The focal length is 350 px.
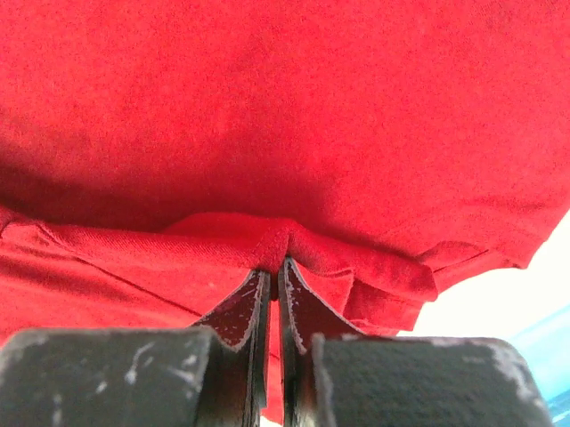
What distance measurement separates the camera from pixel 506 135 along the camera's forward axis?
176 mm

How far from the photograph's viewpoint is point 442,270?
0.216 meters

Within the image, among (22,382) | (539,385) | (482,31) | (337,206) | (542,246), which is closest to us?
(22,382)

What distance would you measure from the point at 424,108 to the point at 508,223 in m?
0.091

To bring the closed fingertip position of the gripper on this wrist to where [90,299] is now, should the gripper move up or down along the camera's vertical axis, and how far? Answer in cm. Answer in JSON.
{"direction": "down", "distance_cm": 2.5}

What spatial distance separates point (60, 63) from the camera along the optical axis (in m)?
0.131

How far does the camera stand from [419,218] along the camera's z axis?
19.6 centimetres

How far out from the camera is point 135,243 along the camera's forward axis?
0.155m

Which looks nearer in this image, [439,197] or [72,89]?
[72,89]

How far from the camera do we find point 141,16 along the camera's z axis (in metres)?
0.125

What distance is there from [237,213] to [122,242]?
0.055 metres

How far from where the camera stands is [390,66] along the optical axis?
0.490 feet

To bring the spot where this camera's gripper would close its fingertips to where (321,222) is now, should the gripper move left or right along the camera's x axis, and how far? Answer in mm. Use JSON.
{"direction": "right", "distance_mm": 24}

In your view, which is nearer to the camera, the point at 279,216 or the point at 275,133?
the point at 275,133

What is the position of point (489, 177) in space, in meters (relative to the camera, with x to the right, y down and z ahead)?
(0.110, -0.021, 0.187)

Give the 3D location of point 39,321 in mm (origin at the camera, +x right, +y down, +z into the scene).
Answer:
(-143, 61, 201)

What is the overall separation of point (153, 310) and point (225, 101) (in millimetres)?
123

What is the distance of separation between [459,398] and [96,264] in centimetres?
18.3

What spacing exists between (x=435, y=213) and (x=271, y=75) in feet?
0.390

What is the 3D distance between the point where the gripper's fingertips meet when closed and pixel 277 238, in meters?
0.011

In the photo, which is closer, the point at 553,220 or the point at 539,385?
the point at 553,220

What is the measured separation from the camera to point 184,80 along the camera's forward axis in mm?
139

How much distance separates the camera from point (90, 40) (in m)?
0.127

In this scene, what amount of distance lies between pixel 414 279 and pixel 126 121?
0.170m

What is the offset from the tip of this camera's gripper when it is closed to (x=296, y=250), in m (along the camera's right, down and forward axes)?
(0.009, -0.005, 0.012)

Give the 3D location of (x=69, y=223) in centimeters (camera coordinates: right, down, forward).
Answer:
(-10.7, 0.4, 17.1)

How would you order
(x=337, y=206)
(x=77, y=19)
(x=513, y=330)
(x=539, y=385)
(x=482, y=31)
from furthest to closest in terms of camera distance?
1. (x=539, y=385)
2. (x=513, y=330)
3. (x=337, y=206)
4. (x=482, y=31)
5. (x=77, y=19)
